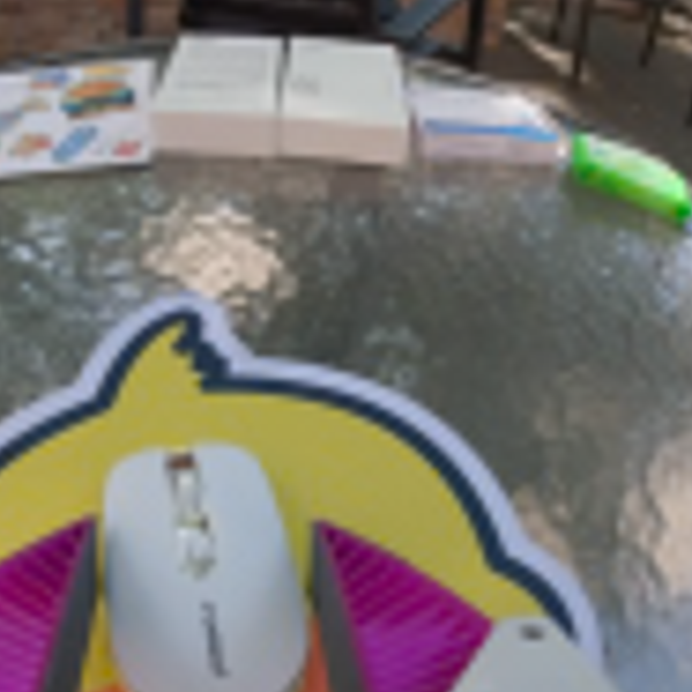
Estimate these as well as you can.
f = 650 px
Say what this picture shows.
A blurry view of a textured glass table with a computer mouse on a colourful mat and several items lined up along the far edge.

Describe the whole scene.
A glass table with a rippled surface reflects the light around it. A white mouse rests on a yellow and purple mat at the front, while a sheet with colourful pictures, two white box-like blocks, a pale item with a blue stripe and a bright green object sit along the far edge. Dark furniture legs can be seen beyond the table.

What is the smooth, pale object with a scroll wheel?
It is a computer mouse.

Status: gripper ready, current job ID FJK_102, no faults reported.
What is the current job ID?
The job ID is FJK_102.

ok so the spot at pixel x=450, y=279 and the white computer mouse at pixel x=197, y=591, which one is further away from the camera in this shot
the spot at pixel x=450, y=279

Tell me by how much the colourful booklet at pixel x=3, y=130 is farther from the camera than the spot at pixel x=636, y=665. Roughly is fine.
166 mm

